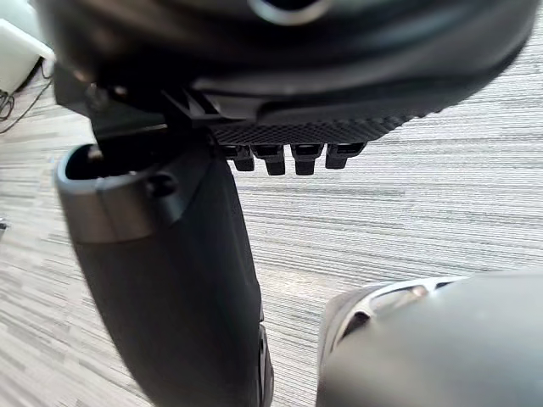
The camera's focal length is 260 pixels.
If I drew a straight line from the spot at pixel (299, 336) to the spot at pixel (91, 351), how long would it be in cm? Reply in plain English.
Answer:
About 67.9 cm.
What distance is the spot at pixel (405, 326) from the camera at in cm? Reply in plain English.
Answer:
It's about 19.1 cm away.
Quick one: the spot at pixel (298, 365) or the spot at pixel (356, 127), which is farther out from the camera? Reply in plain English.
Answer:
The spot at pixel (298, 365) is further.
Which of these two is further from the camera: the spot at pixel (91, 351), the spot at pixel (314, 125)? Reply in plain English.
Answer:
That's the spot at pixel (91, 351).
